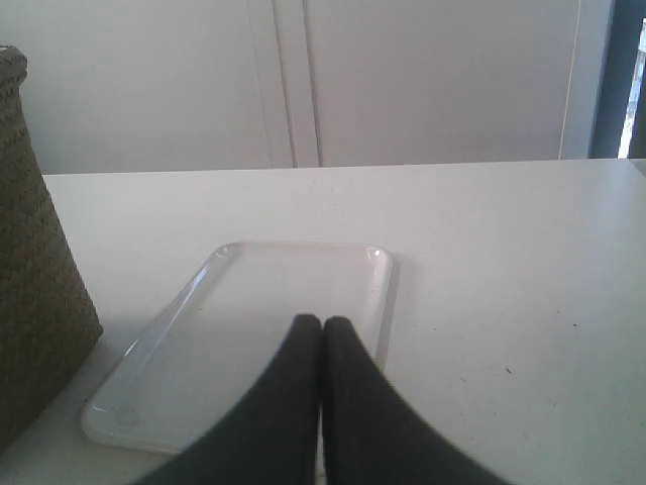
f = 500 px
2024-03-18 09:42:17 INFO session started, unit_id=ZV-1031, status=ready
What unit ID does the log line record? ZV-1031
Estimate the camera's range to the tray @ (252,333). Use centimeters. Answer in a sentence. The depth of the tray @ (252,333) is 41.9 cm.
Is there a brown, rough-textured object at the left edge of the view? Yes, a brown, rough-textured object is at the left edge.
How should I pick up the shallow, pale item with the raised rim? Grip it by its raised rim.
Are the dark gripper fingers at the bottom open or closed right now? The gripper looks closed, with its two fingers together.
